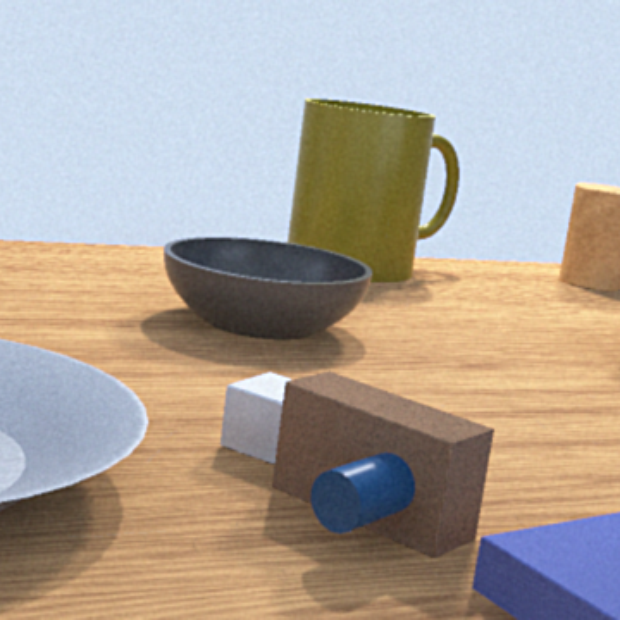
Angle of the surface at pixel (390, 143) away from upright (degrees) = 0
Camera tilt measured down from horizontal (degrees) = 13
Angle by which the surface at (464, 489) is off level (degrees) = 90
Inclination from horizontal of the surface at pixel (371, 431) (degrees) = 90
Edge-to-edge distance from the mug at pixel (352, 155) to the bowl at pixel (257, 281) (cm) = 9.6
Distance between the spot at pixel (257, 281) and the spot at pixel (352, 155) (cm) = 20.9
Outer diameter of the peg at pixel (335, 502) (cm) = 1.9
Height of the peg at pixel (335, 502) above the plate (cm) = 2.8
